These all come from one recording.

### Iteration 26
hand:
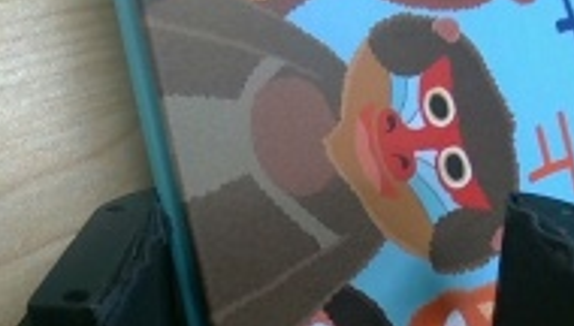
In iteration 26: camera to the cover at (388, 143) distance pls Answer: approx. 9.7 centimeters
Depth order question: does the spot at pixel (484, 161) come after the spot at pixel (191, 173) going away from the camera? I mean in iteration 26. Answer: yep

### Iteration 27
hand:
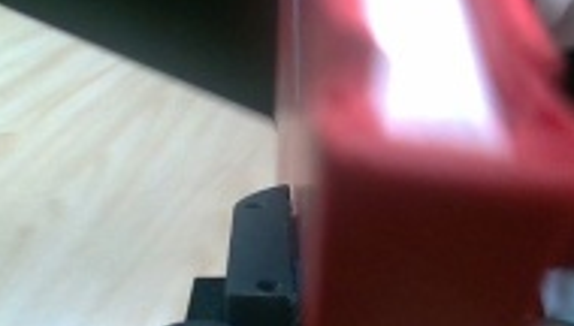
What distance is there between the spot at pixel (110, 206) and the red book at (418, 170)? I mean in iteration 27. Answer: approx. 40.9 centimeters
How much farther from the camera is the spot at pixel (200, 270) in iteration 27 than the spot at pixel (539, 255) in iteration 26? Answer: 33.1 centimeters
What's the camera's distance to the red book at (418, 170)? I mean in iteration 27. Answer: approx. 4.9 centimeters
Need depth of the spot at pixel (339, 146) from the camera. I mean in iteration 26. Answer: approx. 9.3 centimeters
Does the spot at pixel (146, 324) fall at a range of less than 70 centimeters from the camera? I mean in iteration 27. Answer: yep
